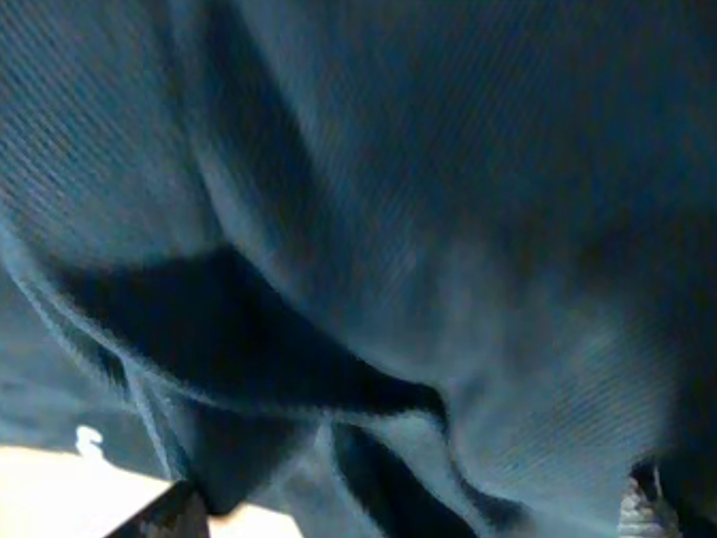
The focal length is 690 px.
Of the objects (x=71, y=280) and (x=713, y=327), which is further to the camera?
(x=71, y=280)

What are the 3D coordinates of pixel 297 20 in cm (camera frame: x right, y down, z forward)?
(-0.9, -3.8, 10.7)

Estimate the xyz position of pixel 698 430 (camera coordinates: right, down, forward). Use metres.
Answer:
(0.053, 0.025, 0.102)

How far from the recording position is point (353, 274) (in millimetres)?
115

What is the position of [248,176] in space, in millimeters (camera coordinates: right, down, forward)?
(-17, -15, 113)

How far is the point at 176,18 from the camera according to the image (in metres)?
0.111

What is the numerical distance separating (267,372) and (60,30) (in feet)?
0.214

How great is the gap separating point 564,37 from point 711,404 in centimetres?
5.9

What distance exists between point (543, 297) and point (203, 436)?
63 millimetres

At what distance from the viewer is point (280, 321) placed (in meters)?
0.124

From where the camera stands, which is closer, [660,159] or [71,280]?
[660,159]

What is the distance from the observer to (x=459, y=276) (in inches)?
4.30

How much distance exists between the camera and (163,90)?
113mm

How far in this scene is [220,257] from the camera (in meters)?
0.122

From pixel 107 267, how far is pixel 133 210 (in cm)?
1.1

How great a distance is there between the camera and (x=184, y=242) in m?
0.121

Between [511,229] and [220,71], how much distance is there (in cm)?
5.2

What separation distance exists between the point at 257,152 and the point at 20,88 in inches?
1.60

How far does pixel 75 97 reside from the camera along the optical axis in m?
0.116

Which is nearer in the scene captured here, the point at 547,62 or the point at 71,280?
the point at 547,62

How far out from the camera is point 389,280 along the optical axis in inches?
4.47
